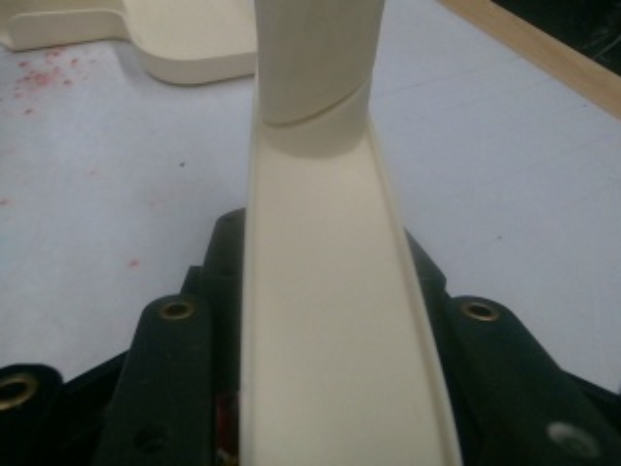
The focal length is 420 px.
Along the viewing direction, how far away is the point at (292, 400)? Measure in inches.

Approximately 2.5 in

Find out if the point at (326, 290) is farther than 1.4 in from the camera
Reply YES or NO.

YES

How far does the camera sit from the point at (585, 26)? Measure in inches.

Approximately 59.4 in

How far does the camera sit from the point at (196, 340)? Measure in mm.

Approximately 64 mm

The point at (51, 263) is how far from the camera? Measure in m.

Approximately 0.167 m

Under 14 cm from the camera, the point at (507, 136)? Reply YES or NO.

NO

